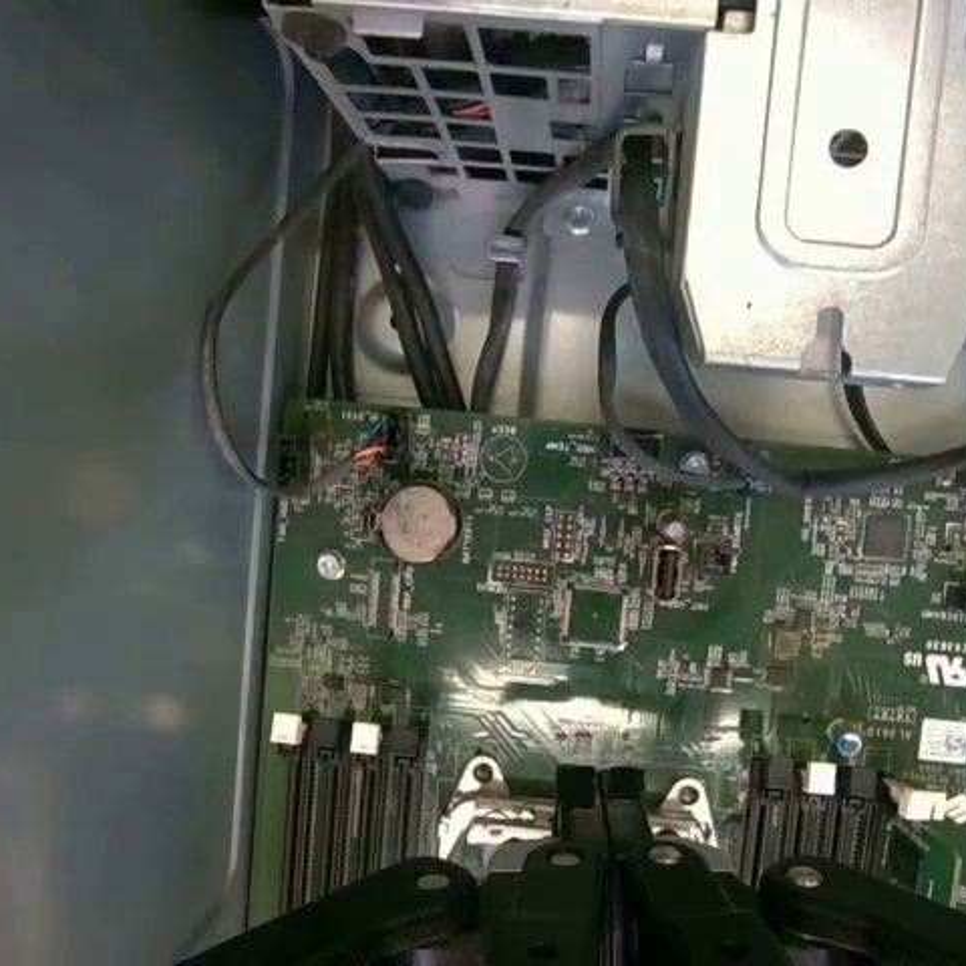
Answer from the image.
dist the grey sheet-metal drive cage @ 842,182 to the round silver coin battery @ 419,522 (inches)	5.1
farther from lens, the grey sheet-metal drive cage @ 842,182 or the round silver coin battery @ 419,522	round silver coin battery
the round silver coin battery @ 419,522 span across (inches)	0.8
